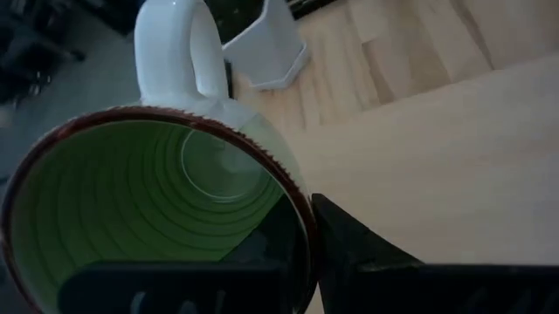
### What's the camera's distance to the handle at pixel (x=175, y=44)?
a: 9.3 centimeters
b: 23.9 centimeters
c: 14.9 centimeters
a

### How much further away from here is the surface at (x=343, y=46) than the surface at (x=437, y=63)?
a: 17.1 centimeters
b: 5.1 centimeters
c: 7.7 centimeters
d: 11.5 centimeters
c

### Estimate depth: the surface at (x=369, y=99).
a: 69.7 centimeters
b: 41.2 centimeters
b

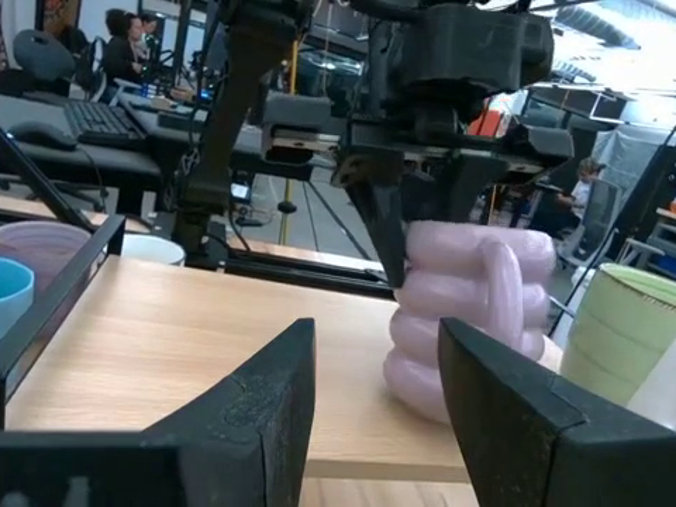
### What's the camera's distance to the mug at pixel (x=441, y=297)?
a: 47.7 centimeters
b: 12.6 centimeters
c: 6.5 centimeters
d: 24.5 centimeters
d

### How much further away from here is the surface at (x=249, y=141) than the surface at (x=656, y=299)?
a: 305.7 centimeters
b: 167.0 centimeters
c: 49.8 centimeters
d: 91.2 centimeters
d

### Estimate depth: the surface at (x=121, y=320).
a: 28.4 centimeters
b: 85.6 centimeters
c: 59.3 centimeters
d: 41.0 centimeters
a

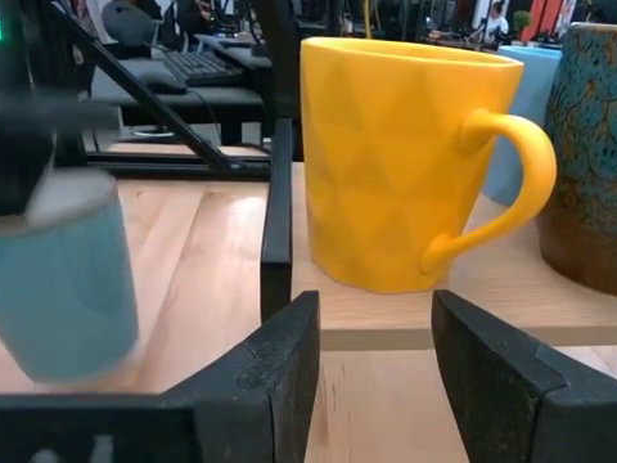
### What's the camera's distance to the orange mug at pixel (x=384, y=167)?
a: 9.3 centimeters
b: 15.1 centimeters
b

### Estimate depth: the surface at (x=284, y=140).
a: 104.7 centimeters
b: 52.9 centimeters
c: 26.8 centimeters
c

